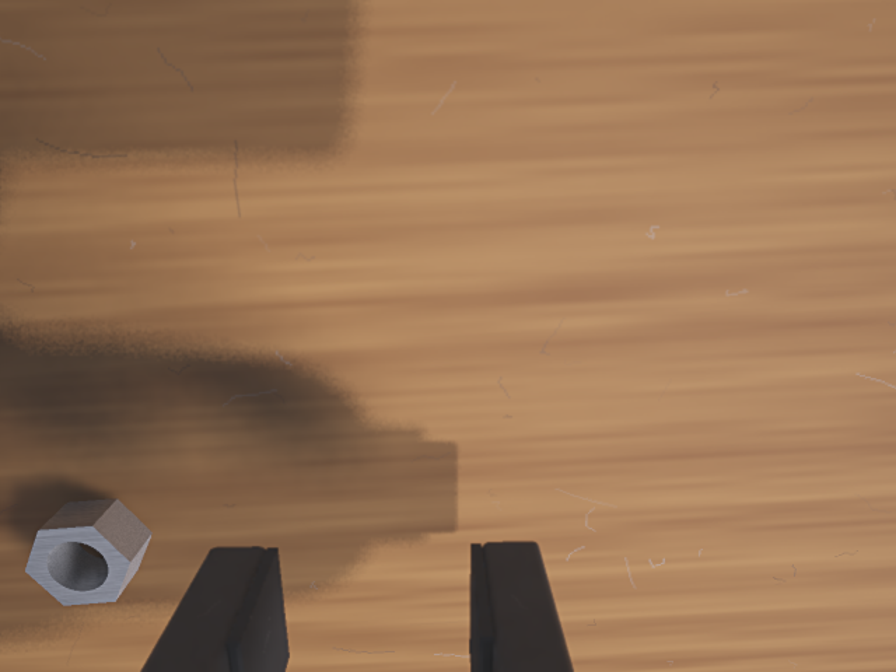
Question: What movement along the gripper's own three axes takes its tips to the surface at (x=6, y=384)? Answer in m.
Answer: 0.079 m to the left, 0.027 m up and 0.033 m forward in the hand's frame.

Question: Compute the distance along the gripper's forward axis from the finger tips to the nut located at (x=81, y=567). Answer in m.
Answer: That'd be 0.029 m.

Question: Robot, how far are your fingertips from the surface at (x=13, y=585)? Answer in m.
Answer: approx 0.098 m

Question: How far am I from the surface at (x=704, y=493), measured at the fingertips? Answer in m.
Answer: approx 0.080 m

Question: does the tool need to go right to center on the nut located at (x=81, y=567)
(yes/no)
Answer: No.

